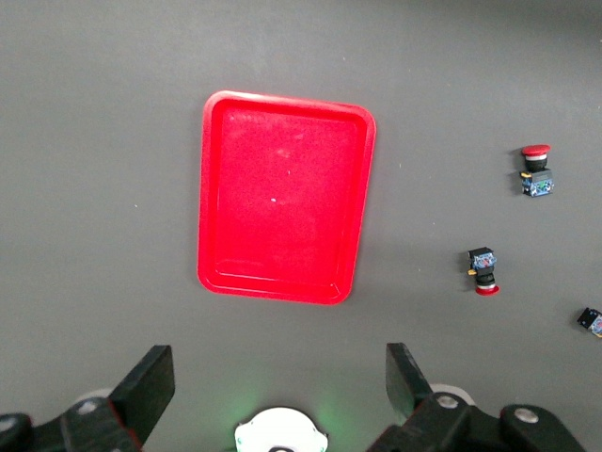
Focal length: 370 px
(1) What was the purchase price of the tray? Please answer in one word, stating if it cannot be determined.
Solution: Unknown
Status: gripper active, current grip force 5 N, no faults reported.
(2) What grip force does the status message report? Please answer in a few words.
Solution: 5 N
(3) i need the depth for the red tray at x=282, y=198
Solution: Roughly 60.8 cm from the viewpoint.
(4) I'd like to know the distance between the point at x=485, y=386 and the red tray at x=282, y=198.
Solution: Approximately 53.6 cm.
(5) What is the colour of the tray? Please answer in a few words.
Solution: Bright red
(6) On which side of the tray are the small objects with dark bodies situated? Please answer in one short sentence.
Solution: The small objects are to the right of the tray.
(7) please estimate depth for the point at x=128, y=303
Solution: 66.7 cm from the camera.
